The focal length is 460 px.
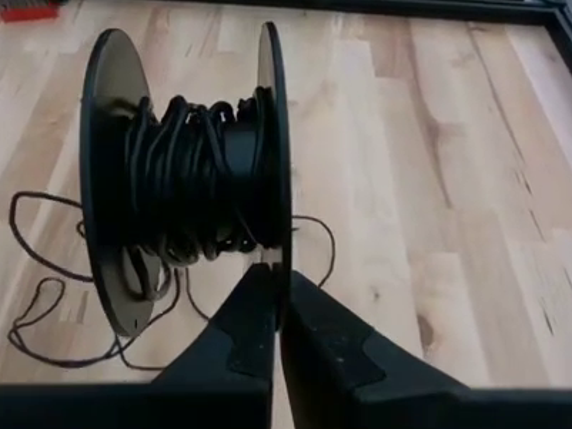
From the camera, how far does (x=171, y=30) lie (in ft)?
1.728

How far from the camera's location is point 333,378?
0.066 meters

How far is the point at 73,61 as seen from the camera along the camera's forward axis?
0.478m

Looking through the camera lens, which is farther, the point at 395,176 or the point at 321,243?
the point at 395,176

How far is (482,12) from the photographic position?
592 millimetres

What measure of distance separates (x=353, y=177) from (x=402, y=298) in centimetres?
12.0

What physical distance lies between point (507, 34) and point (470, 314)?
0.391 metres

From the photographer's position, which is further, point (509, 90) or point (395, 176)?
point (509, 90)

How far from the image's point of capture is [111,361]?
309 mm

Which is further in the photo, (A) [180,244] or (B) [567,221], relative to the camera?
(B) [567,221]

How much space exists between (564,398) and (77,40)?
1.869 feet

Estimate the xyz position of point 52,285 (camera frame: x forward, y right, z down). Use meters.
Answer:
(0.333, -0.178, 0.054)

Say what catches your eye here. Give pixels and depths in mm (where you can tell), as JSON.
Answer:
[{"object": "black two-disc spool", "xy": [267, 119], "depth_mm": 111}, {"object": "thin black cord", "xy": [190, 183]}]

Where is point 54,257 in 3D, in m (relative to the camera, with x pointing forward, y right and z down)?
(0.346, -0.183, 0.034)

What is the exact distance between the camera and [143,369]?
309 millimetres

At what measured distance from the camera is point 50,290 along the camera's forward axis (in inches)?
13.03

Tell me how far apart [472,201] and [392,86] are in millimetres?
158

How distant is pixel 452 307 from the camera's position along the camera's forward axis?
0.369 m
